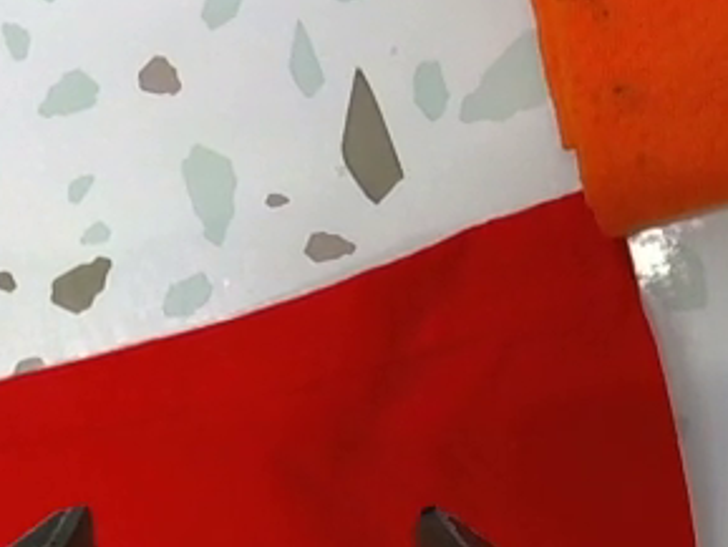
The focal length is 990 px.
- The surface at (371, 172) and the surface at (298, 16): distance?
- ~1.4 inches.
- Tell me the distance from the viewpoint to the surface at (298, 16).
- ~8.5 inches.
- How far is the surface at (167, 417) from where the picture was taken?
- ~8.9 inches.
